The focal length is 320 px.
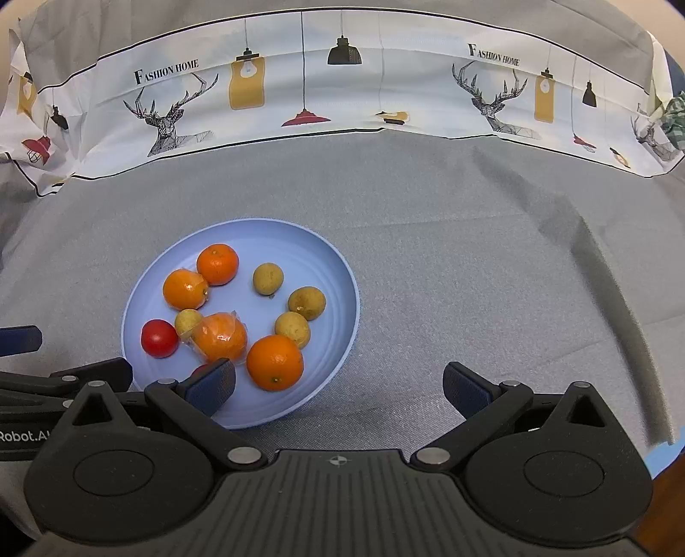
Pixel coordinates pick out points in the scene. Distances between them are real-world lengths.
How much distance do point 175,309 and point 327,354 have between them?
13.8cm

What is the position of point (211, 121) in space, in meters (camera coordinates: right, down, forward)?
(-0.225, -0.291, 0.477)

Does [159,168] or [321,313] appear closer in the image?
[321,313]

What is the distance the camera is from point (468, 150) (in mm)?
413

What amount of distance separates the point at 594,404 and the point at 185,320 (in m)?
0.253

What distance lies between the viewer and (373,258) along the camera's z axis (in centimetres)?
30.5

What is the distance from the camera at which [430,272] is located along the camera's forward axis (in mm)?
295

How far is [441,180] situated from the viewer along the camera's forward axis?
0.383 meters

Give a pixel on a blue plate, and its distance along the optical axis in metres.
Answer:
(343, 274), 0.265 metres

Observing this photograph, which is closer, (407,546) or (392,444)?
(407,546)

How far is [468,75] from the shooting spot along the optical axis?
482 millimetres

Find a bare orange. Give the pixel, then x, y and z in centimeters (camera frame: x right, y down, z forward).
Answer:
(275, 362), at (-4.2, 4.9, 20.3)

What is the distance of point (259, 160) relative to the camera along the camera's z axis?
1.341 feet

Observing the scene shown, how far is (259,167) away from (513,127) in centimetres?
50.0

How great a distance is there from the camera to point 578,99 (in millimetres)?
506

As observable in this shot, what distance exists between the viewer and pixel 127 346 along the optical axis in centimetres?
21.7

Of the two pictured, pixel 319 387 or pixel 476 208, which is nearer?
pixel 319 387

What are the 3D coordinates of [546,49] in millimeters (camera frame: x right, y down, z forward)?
(449, -515, 434)

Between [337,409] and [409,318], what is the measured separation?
0.318ft
